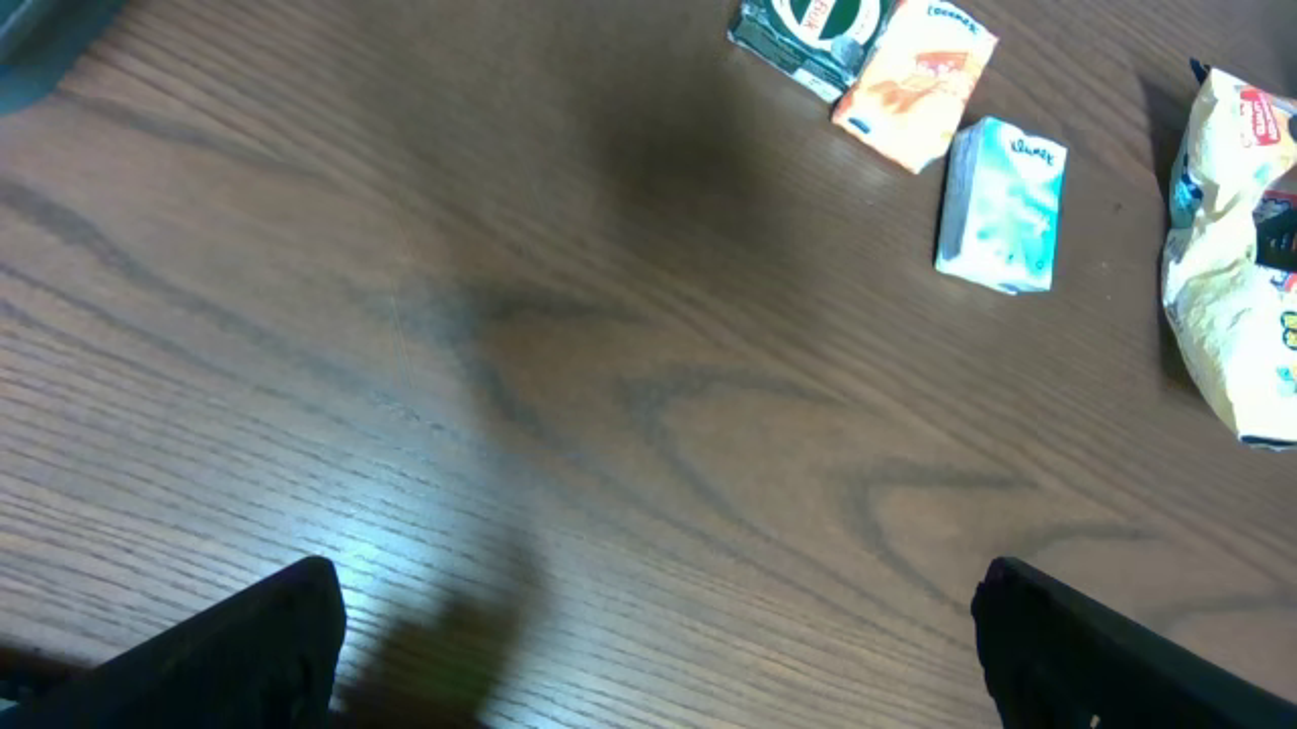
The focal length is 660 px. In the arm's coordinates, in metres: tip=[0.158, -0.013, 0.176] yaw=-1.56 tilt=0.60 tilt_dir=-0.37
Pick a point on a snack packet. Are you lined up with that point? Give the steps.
Snack packet: pixel (998, 241)
Spot straight below the gripper: (539, 486)
Error right in the picture: about 0.207 m
Error up in the picture: about 0.113 m
Picture right, in the arm's axes = (cos(yaw), sin(yaw)) = (cos(-1.56), sin(-1.56)) = (0.011, -1.000)
Picture up, in the arm's axes = (-sin(yaw), cos(yaw)) = (1.000, 0.011)
Move = error right * picture right + error up * picture up = 0.207 * (0.011, -1.000) + 0.113 * (1.000, 0.011) = (0.115, -0.206) m
Goal = tip + move = (0.158, -0.013) + (0.115, -0.206) = (0.273, -0.219) m
Length of the move = sqrt(0.115^2 + (-0.206)^2) = 0.236 m
Lined up (within 0.02 m)? 0.236 >= 0.02, so no
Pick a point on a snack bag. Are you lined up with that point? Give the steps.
Snack bag: pixel (902, 104)
Spot straight below the gripper: (539, 486)
Error right in the picture: about 0.158 m
Error up in the picture: about 0.174 m
Picture right, in the arm's axes = (cos(yaw), sin(yaw)) = (cos(-1.56), sin(-1.56)) = (0.011, -1.000)
Picture up, in the arm's axes = (-sin(yaw), cos(yaw)) = (1.000, 0.011)
Move = error right * picture right + error up * picture up = 0.158 * (0.011, -1.000) + 0.174 * (1.000, 0.011) = (0.176, -0.156) m
Goal = tip + move = (0.158, -0.013) + (0.176, -0.156) = (0.334, -0.169) m
Length of the move = sqrt(0.176^2 + (-0.156)^2) = 0.235 m
Lined up (within 0.02 m)? 0.235 >= 0.02, so no
